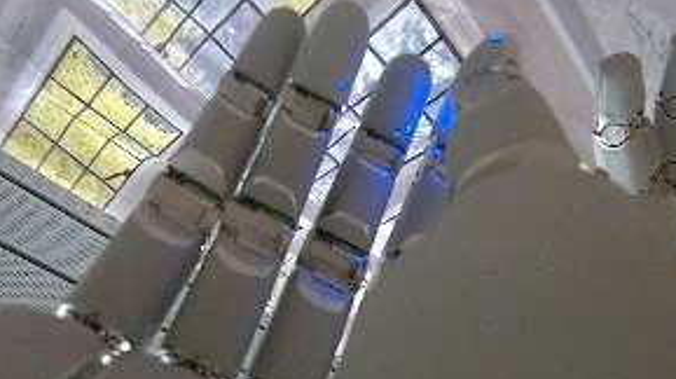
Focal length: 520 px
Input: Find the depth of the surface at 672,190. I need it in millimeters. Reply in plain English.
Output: In camera coordinates, the surface at 672,190 has a depth of 250 mm.
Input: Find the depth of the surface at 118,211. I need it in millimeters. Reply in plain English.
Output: In camera coordinates, the surface at 118,211 has a depth of 842 mm.
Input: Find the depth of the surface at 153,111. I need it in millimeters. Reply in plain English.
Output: In camera coordinates, the surface at 153,111 has a depth of 704 mm.
